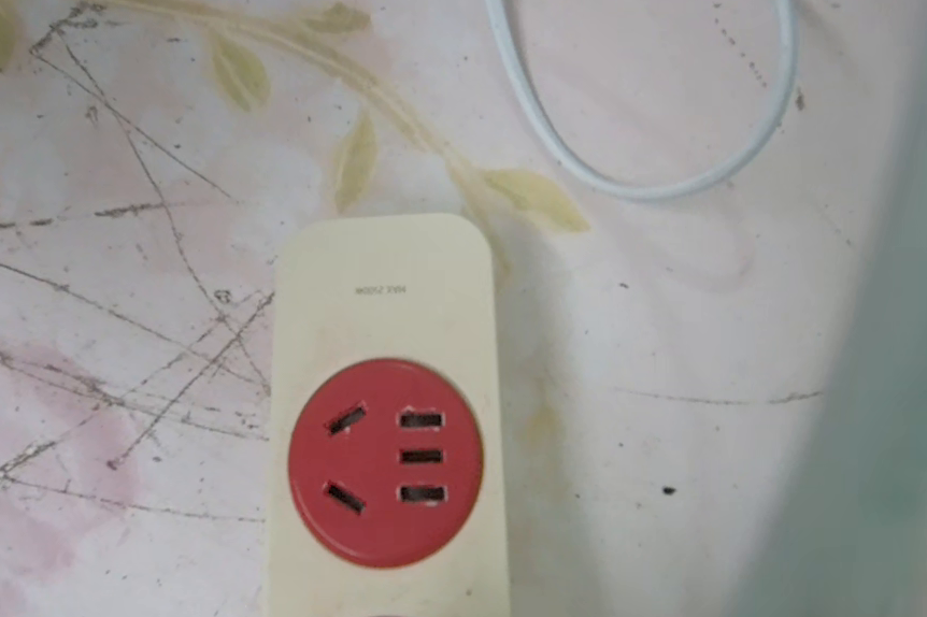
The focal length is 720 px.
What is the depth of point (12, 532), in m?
0.17
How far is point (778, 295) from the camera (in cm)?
17.0
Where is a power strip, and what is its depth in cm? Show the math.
Position in the image: (385, 443)
Endpoints: (266, 515), (505, 523)
Size in pixels = sqrt((505 - 266)^2 + (523 - 515)^2) = 239 px
Actual size: about 4.5 cm
Distance = focal length * actual size / size in pixels = 720 * 4.5 / 239 = 13.6 cm
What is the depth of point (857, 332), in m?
0.17
